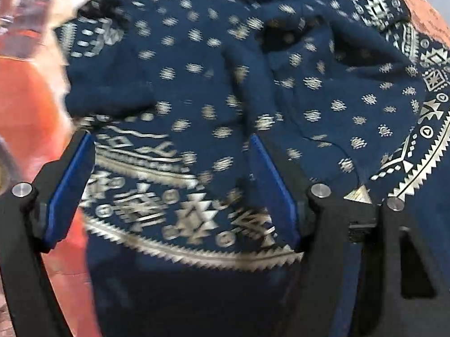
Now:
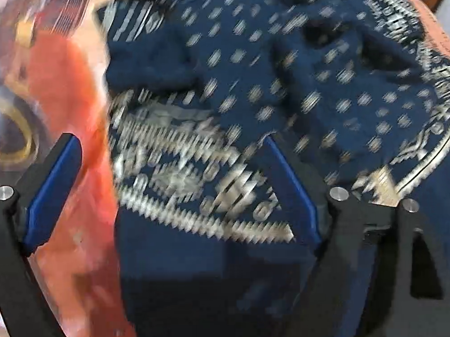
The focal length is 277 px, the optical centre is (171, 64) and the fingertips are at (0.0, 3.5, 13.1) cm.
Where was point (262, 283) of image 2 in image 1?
[231, 311]
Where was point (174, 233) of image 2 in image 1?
[141, 257]
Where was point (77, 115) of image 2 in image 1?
[41, 143]
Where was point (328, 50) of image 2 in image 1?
[295, 50]
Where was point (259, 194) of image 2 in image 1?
[220, 222]
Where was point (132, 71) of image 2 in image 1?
[89, 93]
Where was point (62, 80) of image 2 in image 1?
[24, 108]
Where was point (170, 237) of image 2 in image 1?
[137, 262]
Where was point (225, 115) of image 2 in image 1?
[182, 134]
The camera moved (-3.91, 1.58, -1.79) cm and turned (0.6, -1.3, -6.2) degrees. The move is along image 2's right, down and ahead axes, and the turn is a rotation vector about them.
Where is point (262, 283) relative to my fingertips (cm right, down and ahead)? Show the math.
In image 1: (231, 311)
Lens distortion: too large to triangulate
Depth by eye ≈ 14.0 cm
Right of the camera ≈ 6.3 cm
Down from the camera ≈ 15.3 cm
Offset = (right, down, depth) - fingertips = (6.3, 15.3, 14.0) - (0.0, 3.5, 13.1) = (6.3, 11.8, 0.9) cm
If I closed now, would that point be between the fingertips? no
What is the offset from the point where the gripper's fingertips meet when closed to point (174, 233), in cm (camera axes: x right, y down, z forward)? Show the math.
In image 1: (141, 257)
Lens distortion: too large to triangulate
Depth by eye ≈ 19.6 cm
Right of the camera ≈ 0.2 cm
Down from the camera ≈ 13.8 cm
Offset = (right, down, depth) - fingertips = (0.2, 13.8, 19.6) - (0.0, 3.5, 13.1) = (0.2, 10.3, 6.5) cm
If I closed now, would that point be between the fingertips? no
